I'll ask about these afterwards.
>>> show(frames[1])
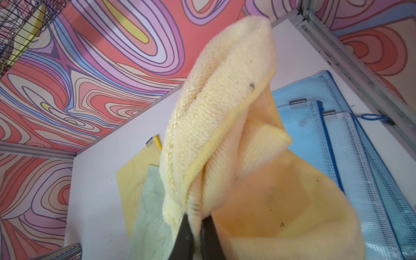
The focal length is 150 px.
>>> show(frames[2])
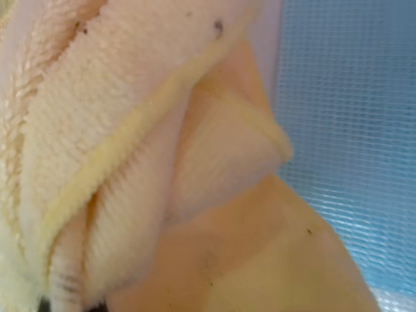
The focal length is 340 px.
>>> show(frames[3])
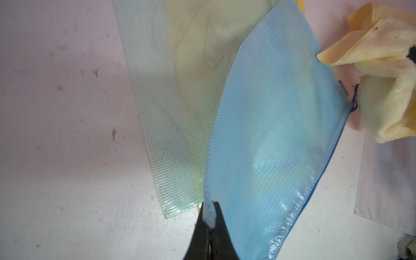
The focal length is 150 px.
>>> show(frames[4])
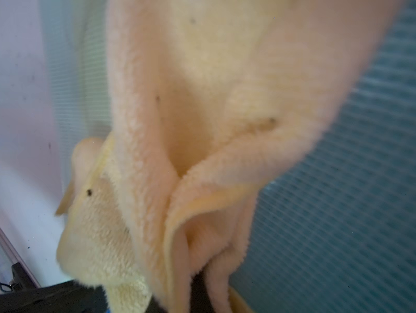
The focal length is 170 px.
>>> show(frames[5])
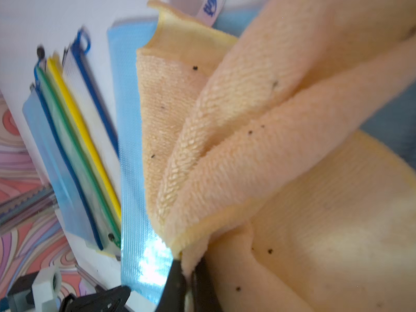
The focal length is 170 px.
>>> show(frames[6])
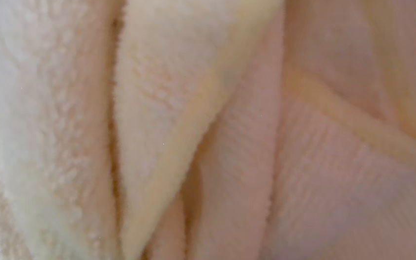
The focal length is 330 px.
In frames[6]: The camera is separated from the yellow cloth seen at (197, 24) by 5.8cm.
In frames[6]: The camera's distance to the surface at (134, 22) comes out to 6.0cm.
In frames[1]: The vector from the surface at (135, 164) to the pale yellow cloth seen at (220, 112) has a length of 57.0cm.
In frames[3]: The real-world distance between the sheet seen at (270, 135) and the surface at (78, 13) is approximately 26.4cm.
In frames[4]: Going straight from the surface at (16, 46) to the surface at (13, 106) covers 6.7cm.
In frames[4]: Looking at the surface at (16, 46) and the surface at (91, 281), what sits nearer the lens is the surface at (91, 281).
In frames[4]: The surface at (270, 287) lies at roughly 8.4cm from the camera.
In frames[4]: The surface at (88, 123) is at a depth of 11.5cm.
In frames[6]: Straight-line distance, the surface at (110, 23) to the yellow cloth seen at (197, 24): 1.7cm.
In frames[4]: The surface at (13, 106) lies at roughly 18.2cm from the camera.
